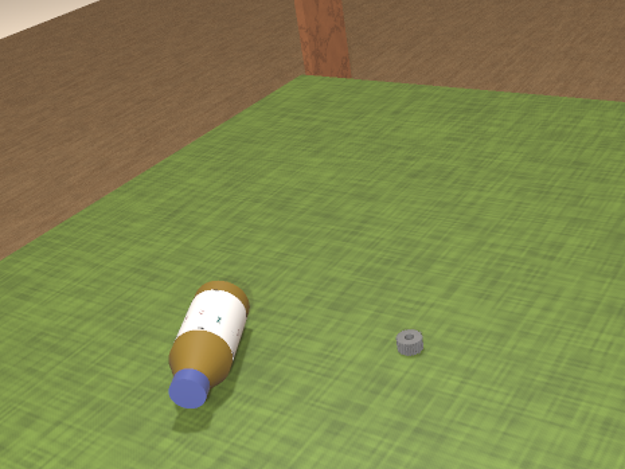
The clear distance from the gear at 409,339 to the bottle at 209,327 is 0.13 metres.
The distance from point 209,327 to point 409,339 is 0.17 metres.
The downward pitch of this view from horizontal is 29°.
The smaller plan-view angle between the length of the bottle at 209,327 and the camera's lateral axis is 83°.
